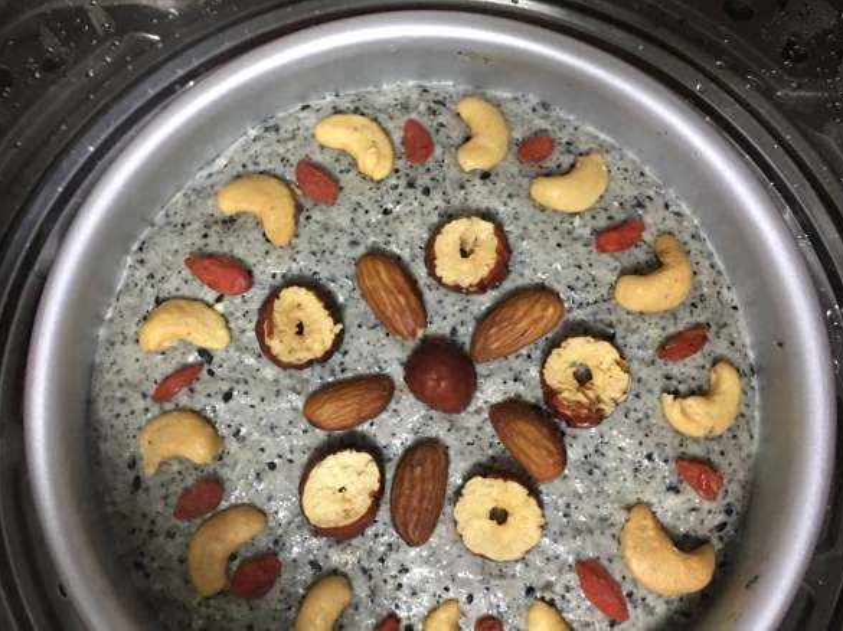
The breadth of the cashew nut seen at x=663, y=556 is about 1 cm.
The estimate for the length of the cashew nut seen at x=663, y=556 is 2 cm.
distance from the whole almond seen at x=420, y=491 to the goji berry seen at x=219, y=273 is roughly 7 cm
